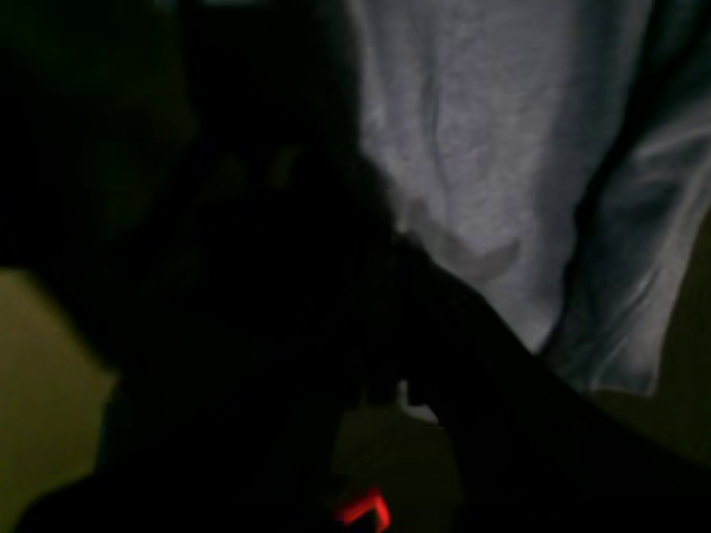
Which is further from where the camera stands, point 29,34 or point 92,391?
point 92,391

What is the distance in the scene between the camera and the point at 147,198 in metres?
0.119

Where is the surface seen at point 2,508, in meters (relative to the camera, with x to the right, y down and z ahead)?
(-0.120, 0.083, 0.148)

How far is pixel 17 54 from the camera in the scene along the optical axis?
97 millimetres

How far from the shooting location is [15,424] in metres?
0.136

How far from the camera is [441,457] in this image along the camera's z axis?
0.240 metres

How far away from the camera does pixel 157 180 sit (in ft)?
0.386

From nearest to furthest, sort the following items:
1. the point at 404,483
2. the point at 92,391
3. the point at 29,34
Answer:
the point at 29,34
the point at 92,391
the point at 404,483

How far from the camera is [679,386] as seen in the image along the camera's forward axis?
13.03 inches

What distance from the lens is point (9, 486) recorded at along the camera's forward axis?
14.5cm

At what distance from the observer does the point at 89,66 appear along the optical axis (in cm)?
10.2

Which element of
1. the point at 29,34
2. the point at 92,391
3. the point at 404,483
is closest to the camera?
the point at 29,34

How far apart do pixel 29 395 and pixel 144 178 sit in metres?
0.078

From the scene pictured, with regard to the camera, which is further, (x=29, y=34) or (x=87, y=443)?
(x=87, y=443)

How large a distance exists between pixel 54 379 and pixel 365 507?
171mm

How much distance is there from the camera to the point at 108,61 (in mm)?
103

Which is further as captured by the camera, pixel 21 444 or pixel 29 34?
pixel 21 444

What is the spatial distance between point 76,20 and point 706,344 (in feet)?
1.451

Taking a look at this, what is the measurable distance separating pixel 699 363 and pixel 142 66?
0.438 metres

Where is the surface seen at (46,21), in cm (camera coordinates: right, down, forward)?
(-6.8, -5.4, 9.6)

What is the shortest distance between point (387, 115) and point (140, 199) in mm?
73

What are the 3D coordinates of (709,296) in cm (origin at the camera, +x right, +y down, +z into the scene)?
(26.6, 2.3, 28.0)

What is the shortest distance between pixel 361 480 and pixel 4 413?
6.27 inches
